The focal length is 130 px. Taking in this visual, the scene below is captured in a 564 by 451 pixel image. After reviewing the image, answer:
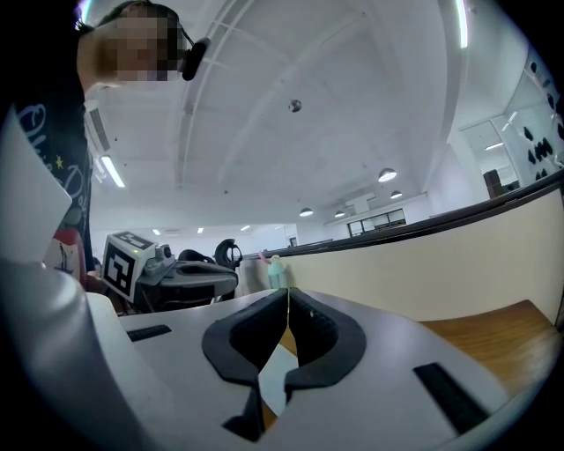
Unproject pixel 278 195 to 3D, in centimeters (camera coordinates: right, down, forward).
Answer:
(-32.9, -109.9, 515.7)

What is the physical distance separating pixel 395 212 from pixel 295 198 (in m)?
4.499

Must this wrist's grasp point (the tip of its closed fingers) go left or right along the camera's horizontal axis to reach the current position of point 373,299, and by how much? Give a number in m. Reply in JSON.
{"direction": "right", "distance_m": 0.281}

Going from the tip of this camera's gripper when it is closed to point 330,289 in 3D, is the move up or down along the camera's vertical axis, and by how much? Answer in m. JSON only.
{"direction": "down", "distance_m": 0.199}

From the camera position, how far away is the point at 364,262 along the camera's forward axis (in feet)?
1.258

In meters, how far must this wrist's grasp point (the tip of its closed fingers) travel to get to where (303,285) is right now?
0.528

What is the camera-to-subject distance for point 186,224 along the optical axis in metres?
3.495

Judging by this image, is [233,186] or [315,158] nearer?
[315,158]

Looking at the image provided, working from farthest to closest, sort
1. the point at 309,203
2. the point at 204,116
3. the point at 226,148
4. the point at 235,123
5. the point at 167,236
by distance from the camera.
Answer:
the point at 309,203, the point at 167,236, the point at 226,148, the point at 235,123, the point at 204,116

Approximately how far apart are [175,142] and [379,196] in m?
7.012

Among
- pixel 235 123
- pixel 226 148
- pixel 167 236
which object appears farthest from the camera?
pixel 167 236

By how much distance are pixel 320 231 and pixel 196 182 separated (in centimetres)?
534.7

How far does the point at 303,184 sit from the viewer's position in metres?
4.646

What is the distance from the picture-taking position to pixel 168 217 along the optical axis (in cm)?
316.3

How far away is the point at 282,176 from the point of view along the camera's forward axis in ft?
13.467

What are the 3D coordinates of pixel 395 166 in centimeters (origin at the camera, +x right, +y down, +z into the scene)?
(378.6, -200.2, 370.2)

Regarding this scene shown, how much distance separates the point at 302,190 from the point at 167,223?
4740 millimetres

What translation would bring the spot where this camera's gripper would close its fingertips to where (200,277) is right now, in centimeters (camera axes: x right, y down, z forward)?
(-10.6, 1.7, 4.2)

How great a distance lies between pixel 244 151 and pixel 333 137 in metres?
2.191

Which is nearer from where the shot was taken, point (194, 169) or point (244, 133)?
point (244, 133)

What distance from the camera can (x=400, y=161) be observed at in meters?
3.451

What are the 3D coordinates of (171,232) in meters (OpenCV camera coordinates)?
(-3.662, 0.289, 3.419)

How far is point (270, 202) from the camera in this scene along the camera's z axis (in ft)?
16.378

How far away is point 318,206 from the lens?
6206 mm

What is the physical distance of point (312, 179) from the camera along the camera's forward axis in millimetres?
4394

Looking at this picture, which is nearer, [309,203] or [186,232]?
[186,232]

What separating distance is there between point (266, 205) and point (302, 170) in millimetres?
1870
